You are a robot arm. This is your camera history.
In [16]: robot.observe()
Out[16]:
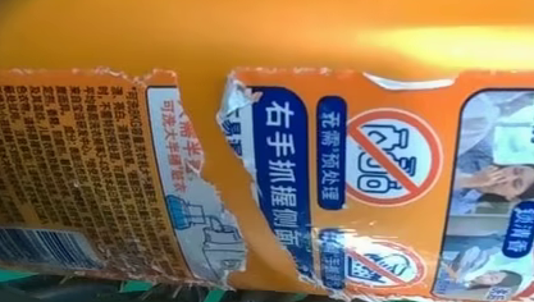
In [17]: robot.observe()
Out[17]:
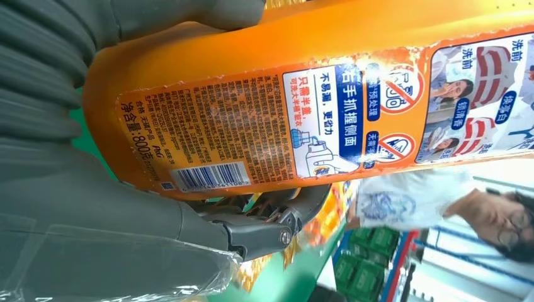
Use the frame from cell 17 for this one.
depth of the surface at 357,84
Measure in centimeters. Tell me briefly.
The depth at the surface at 357,84 is 9.4 centimeters.
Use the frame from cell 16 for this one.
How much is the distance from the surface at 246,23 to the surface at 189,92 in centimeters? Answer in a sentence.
The distance from the surface at 246,23 to the surface at 189,92 is 1.5 centimeters.
